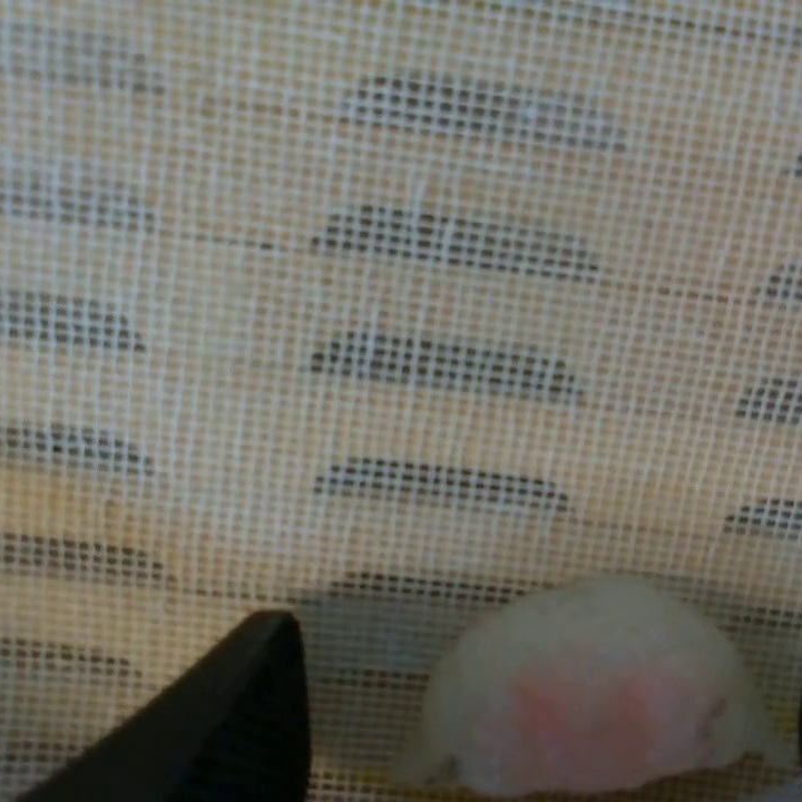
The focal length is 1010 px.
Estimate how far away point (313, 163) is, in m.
0.109
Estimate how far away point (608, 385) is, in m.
0.117
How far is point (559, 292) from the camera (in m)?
0.114
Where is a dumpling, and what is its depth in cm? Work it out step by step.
Location: (587, 701)
Endpoints: (416, 730), (739, 652)
Size in the image = √((739 - 416)² + (730 - 652)²) = 332 px
Actual size ≈ 3.9 cm
Distance from the camera = focal length · actual size / size in the image = 1010 · 3.9 / 332 = 11.9 cm
